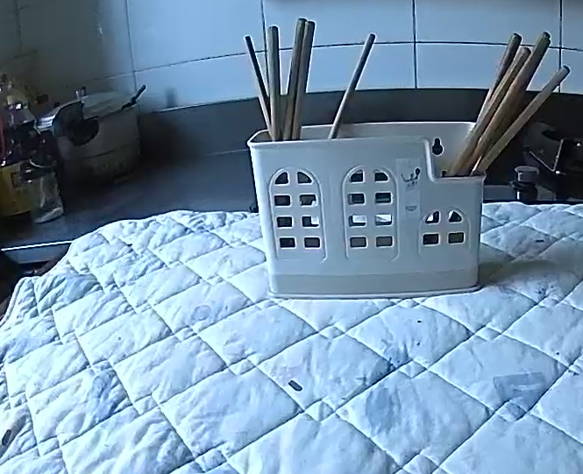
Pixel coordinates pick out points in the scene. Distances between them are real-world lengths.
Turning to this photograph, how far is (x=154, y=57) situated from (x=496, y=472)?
1.21 metres

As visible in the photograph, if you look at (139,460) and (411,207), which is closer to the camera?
(139,460)

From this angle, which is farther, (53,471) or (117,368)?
(117,368)

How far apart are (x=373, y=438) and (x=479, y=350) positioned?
0.396 feet

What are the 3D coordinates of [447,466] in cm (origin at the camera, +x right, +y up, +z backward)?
(8.6, -12.7, -27.3)

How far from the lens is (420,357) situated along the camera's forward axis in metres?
0.38

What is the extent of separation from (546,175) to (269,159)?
2.048 ft

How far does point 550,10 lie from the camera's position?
1.03 m

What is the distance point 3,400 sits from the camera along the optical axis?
38.7cm

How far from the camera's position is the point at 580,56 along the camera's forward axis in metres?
1.05

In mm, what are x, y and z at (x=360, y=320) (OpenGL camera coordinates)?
(57, -68, -436)

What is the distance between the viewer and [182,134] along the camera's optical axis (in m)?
1.25

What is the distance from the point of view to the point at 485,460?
0.27 meters

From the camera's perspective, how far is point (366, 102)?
116.6cm

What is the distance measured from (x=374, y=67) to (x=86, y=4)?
0.73m

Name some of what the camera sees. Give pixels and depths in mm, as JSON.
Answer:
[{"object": "quilt", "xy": [366, 421], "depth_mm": 317}, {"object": "holder", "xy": [371, 210], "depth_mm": 443}, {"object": "counter", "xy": [191, 171], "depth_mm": 1112}]

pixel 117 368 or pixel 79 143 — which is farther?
pixel 79 143

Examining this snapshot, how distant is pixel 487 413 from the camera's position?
31.0 cm
